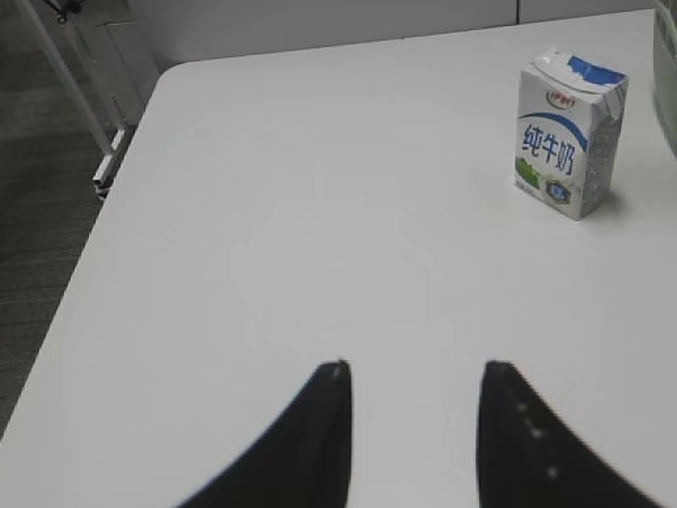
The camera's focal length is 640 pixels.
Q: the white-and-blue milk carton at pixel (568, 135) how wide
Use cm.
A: Approx. 6.9 centimetres
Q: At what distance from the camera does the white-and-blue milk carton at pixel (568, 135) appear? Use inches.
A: Approx. 16.7 inches
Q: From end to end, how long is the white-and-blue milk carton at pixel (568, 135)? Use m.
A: Approx. 0.110 metres
